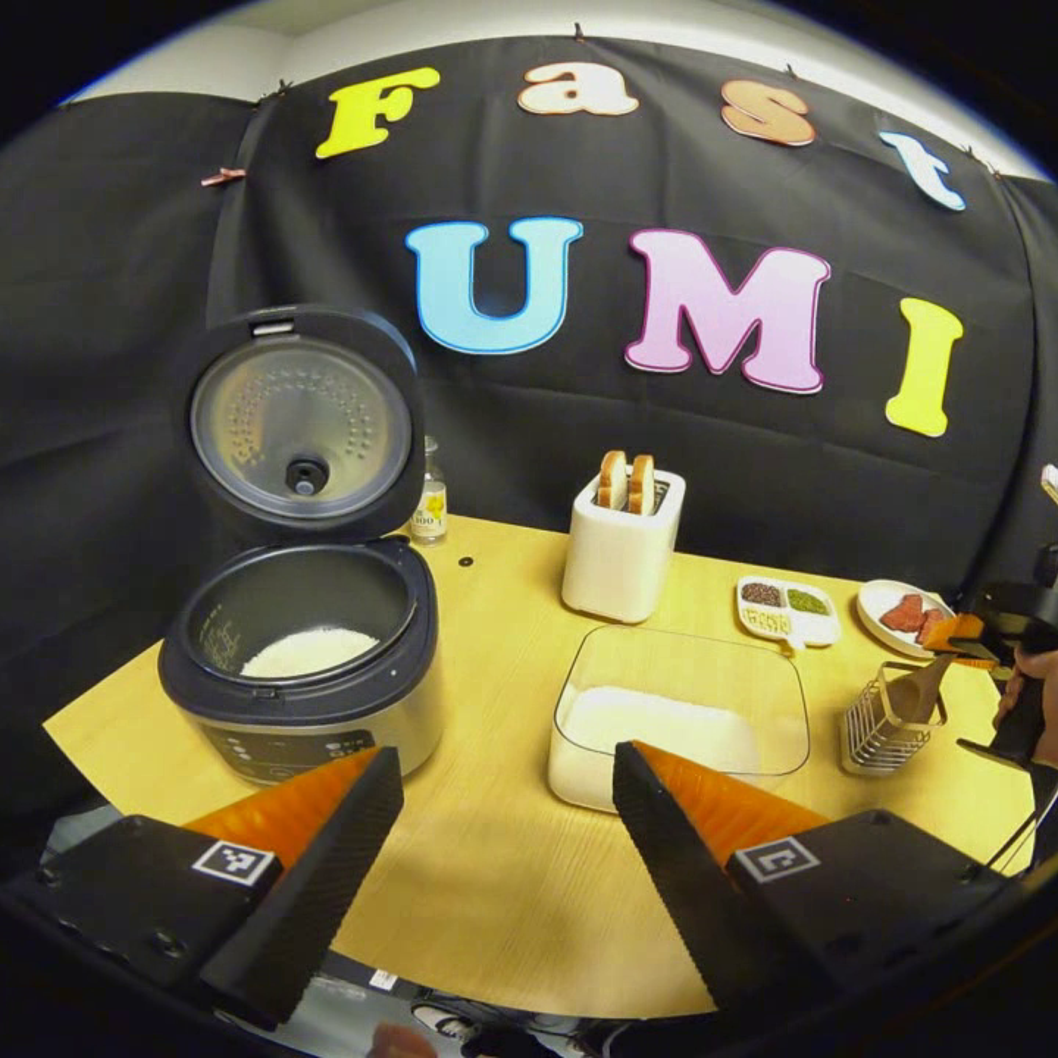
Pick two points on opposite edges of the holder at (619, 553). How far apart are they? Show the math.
Real size ≈ 13.0 cm
Edges: (568, 531), (672, 552)
Size in the image = sqrt((672 - 568)^2 + (552 - 531)^2) = 106 px
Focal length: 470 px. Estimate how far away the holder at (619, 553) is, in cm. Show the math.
Depth = focal length * real size / size in the image = 470 * 13.0 / 106 = 57.6 cm
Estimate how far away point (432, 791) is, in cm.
34.4
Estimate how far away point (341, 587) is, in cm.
45.2
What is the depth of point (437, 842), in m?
0.293
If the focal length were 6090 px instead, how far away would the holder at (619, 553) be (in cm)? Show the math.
Depth = focal length * real size / size in the image = 6090 * 13.0 / 106 = 746.9 cm
